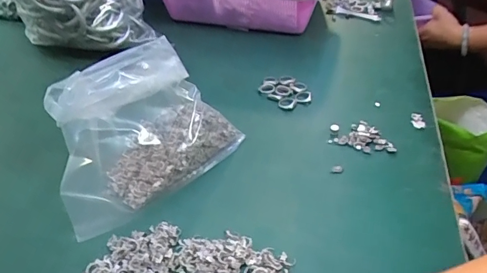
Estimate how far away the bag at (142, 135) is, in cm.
42.6
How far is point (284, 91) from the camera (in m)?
0.57
